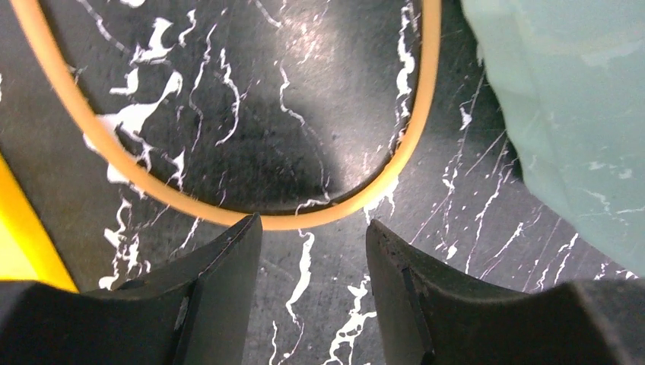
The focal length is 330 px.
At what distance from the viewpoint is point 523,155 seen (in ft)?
0.546

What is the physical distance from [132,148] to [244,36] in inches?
2.67

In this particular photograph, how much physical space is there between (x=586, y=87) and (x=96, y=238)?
207 millimetres

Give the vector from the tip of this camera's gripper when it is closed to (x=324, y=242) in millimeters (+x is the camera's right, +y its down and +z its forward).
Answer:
(7, 14, 32)

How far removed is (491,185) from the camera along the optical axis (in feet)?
0.614

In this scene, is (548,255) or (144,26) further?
(548,255)

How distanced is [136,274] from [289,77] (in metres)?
0.125

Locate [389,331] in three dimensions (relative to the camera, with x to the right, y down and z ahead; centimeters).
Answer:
(2.2, 4.5, 10.0)

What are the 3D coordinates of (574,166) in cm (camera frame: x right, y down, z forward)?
(10.3, -0.8, 13.0)

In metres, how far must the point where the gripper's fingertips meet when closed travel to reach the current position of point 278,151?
0.038

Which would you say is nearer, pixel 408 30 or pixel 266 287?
pixel 408 30

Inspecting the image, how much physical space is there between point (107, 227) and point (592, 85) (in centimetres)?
20.0

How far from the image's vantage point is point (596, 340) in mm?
31

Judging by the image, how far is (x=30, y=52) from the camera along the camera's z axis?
121 mm

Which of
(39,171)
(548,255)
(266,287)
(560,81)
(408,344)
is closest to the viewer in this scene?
(408,344)

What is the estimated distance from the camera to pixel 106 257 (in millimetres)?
160

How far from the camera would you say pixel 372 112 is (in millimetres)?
156

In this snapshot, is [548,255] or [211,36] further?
[548,255]

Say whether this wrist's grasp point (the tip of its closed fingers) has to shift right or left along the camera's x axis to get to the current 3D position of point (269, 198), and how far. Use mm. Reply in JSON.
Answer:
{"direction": "left", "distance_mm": 21}

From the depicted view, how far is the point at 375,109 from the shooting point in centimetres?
15.5

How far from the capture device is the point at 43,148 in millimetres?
135

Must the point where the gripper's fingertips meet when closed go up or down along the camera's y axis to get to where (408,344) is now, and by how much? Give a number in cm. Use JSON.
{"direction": "down", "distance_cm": 2.1}

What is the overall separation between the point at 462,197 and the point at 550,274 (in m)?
0.108

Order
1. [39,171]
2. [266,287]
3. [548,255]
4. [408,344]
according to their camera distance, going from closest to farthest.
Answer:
1. [408,344]
2. [39,171]
3. [266,287]
4. [548,255]

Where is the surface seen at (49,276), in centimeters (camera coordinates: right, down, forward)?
(-12.2, 4.1, 14.8)

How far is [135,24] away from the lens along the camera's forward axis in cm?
12.4

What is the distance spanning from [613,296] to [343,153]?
13.2 centimetres
